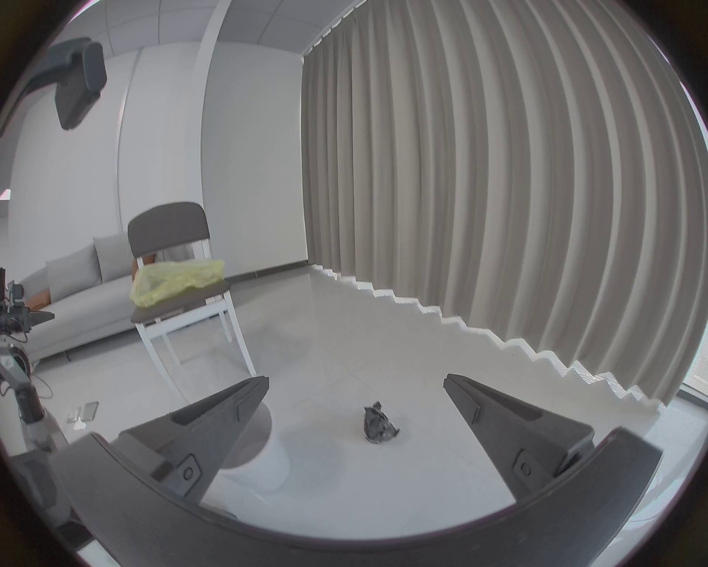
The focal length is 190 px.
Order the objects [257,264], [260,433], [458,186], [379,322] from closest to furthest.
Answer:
[260,433], [458,186], [379,322], [257,264]

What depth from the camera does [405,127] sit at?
3.348 feet

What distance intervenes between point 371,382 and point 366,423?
11.19 inches

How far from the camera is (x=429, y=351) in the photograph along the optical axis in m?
0.90

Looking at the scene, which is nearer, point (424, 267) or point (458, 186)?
point (458, 186)

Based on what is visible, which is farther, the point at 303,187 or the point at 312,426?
the point at 303,187

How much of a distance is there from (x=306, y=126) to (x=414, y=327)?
2.42m

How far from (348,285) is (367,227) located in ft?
1.85

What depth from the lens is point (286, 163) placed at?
1.97 m

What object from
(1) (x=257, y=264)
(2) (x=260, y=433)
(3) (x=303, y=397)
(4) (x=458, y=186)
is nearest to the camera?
(2) (x=260, y=433)

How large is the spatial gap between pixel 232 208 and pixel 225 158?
0.55m

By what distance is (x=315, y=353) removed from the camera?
93.7 centimetres

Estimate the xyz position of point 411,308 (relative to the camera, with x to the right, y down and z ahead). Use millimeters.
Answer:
(413, 181, 1337)

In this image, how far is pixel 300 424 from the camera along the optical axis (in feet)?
1.85

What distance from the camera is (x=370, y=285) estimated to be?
1742mm

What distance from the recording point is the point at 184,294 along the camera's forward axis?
1.729 feet

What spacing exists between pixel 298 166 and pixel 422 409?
2565 millimetres

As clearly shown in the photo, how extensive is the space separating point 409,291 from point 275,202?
5.814ft

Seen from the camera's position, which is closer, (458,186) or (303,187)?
(458,186)

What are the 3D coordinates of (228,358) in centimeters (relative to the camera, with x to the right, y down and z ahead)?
(-67.3, 39.8, 86.9)

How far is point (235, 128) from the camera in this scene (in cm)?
149.2

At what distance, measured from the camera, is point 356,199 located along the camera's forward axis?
5.034 ft

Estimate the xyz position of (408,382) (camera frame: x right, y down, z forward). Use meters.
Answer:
(0.225, 0.413, 0.731)
